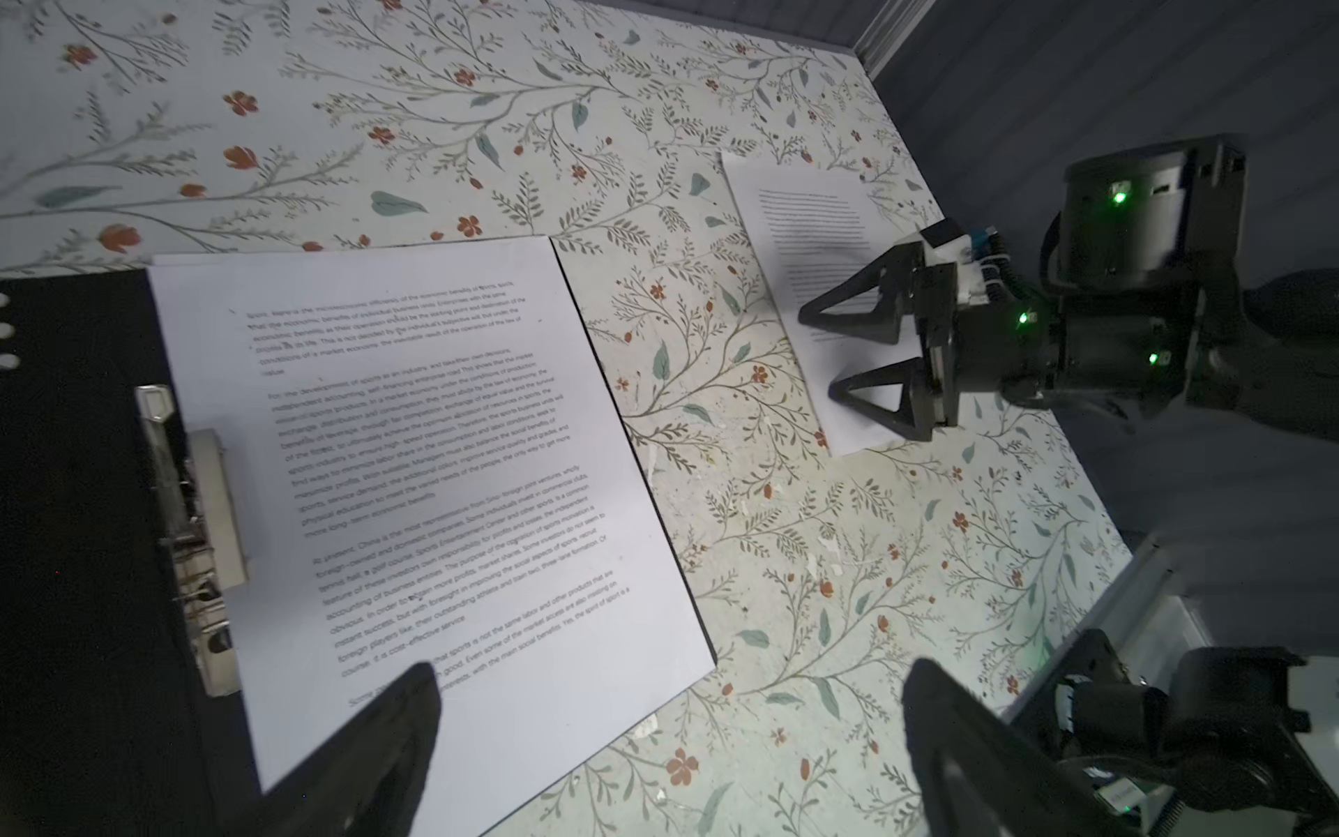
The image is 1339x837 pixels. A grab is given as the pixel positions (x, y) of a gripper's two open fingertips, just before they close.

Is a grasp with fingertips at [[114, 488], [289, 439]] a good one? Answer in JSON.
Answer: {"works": true}

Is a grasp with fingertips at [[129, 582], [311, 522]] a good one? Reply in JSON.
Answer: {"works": true}

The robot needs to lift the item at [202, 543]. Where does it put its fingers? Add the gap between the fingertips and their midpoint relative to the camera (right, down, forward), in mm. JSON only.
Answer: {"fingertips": [[126, 488], [306, 547]], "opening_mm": 71, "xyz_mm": [-204, 42, 213]}

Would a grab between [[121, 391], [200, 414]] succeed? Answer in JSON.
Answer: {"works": true}

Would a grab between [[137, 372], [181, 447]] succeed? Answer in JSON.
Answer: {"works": false, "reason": "slips"}

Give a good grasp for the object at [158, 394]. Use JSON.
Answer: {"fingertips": [[96, 417], [216, 403]]}

